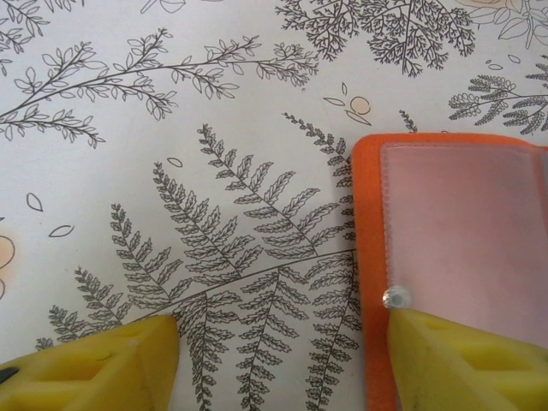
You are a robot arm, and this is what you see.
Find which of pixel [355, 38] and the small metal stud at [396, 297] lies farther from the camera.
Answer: Pixel [355, 38] is farther.
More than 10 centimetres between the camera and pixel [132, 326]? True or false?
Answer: false
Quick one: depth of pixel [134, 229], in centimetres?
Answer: Roughly 10.1 centimetres from the viewpoint.
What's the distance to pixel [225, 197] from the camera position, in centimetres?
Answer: 10.7 centimetres, roughly.
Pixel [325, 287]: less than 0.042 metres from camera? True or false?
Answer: false
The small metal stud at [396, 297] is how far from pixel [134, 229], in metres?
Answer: Approximately 0.081 metres.
